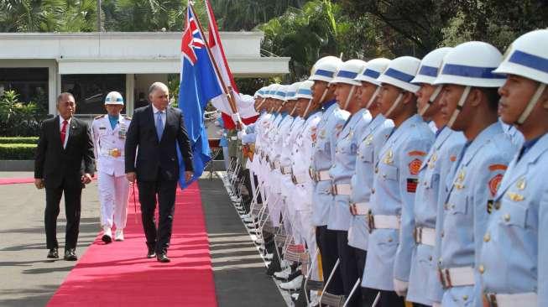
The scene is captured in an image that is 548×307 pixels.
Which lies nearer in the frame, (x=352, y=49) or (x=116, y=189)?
(x=116, y=189)

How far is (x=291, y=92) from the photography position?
1280cm

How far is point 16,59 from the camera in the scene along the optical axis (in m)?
40.2

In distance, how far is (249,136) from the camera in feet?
57.6

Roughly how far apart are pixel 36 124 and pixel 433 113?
36.5 metres

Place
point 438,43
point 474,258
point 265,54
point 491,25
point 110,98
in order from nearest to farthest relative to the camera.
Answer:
1. point 474,258
2. point 110,98
3. point 491,25
4. point 438,43
5. point 265,54

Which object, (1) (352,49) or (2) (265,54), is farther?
(2) (265,54)

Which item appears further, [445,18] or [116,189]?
[445,18]

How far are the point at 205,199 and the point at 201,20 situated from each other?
25.5 meters

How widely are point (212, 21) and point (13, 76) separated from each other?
23.4m

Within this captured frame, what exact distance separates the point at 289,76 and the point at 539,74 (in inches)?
1673

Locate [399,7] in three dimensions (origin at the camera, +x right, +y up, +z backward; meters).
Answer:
(2.37, 2.74, -21.30)

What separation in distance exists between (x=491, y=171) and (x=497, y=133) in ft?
0.86

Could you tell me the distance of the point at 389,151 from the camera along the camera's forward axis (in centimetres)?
660

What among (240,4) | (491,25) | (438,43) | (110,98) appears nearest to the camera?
(110,98)

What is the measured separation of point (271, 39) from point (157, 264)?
114 ft

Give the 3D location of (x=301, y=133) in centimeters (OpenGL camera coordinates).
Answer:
(26, 18, -1048)

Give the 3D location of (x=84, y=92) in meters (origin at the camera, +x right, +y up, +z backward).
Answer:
(-6.67, 2.14, -39.81)

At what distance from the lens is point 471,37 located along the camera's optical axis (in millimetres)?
18656

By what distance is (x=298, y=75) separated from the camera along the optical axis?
153 feet

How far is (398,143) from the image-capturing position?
6.56 metres

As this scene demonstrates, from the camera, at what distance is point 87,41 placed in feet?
132

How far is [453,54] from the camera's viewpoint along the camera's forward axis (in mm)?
5340
